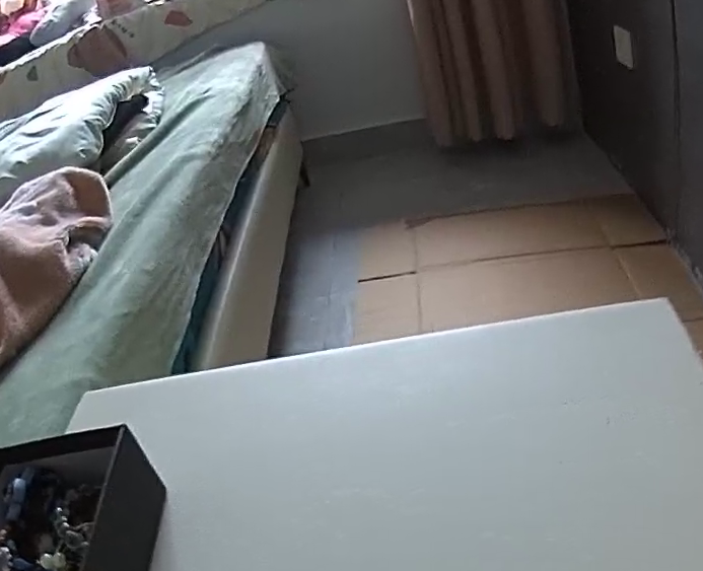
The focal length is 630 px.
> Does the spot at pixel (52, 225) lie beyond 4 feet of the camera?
No.
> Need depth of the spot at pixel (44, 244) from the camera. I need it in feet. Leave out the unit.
2.1
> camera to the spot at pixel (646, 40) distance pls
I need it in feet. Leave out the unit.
3.7
